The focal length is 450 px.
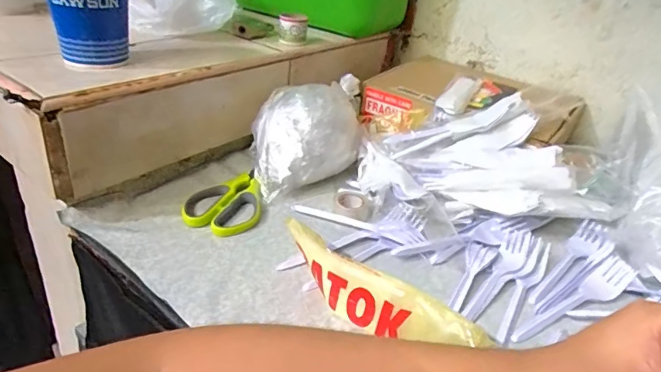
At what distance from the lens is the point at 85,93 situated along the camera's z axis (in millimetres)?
390

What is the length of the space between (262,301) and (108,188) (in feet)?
0.655

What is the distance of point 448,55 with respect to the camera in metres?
0.770

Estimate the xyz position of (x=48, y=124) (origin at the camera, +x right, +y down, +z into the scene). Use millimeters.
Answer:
(-230, -50, 370)

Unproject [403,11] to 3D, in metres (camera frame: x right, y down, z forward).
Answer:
(0.121, -0.290, 0.749)

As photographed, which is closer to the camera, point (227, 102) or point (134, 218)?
point (134, 218)

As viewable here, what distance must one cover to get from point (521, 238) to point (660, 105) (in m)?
0.240

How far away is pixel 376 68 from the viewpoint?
76.3 centimetres

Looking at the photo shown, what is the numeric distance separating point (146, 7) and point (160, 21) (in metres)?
0.021

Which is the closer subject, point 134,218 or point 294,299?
point 294,299

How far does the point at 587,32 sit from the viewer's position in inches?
24.85

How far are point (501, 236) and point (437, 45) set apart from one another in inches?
16.52

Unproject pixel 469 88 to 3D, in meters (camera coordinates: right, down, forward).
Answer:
(0.197, -0.138, 0.638)

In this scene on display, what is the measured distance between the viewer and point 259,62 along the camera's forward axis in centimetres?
53.9

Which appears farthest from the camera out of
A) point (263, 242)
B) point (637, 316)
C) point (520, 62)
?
point (520, 62)

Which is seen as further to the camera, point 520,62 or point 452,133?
point 520,62

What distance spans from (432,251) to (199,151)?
28.2 centimetres

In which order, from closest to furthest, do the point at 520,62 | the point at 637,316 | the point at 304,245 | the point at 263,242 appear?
the point at 637,316 < the point at 304,245 < the point at 263,242 < the point at 520,62

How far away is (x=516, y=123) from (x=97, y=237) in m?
0.466

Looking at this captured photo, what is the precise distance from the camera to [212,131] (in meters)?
0.520

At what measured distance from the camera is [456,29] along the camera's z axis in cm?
73.7

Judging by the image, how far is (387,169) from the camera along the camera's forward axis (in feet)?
1.682

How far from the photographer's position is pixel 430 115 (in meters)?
0.591
